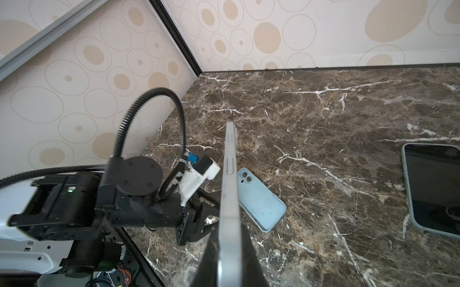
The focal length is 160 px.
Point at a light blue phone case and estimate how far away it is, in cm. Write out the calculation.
Location: (264, 207)
Edge pixels: (245, 210), (267, 187)
Size in pixels = √((267 - 245)² + (210 - 187)²) = 32 px
Physical size ≈ 7.4 cm
Depth = focal length × physical size / size in pixels = 160 × 7.4 / 32 = 37.0 cm
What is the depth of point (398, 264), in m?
0.25
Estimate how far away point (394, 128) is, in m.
0.35
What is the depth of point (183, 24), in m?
0.72
